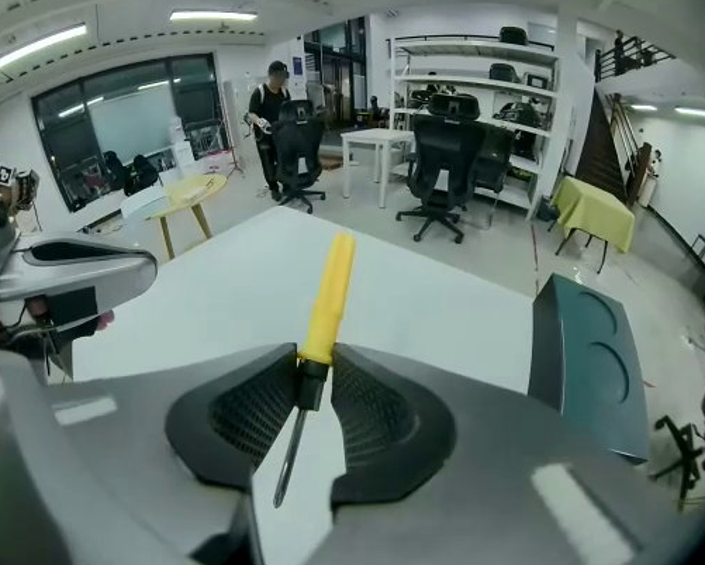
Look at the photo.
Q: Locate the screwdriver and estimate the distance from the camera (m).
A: x=322, y=316, 0.12 m
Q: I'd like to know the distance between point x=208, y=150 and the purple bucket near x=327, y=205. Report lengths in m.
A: I don't see the purple bucket anywhere in the frame.
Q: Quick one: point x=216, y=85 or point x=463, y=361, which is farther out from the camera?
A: Point x=216, y=85.
